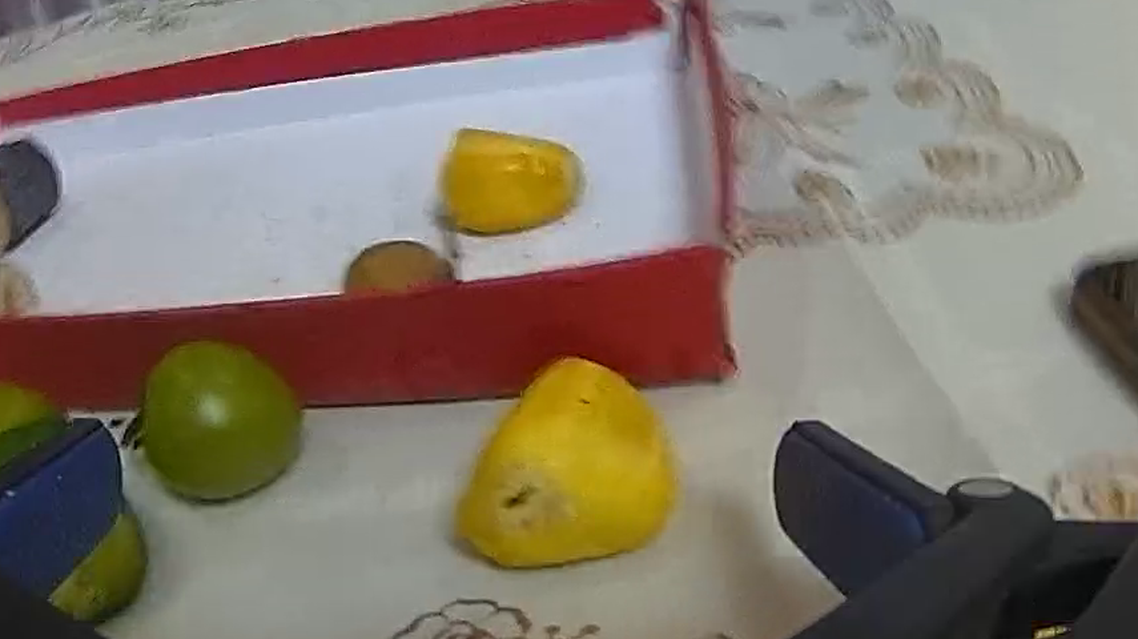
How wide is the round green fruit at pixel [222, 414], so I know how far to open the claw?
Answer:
3.4 cm
